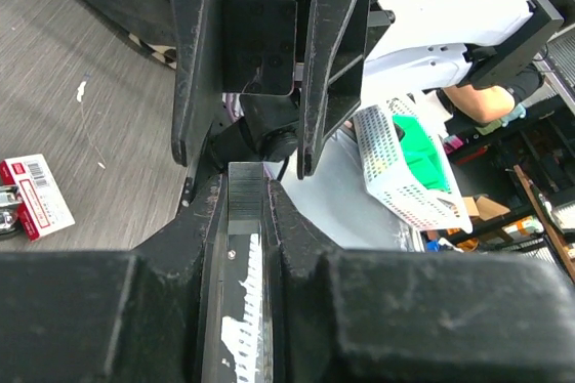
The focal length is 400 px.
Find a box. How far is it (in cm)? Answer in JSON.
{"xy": [37, 196], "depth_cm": 32.3}
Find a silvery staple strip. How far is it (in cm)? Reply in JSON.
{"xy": [248, 190], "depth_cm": 14.9}
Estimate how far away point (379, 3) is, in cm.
32.3
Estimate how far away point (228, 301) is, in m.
0.43
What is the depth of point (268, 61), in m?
0.20
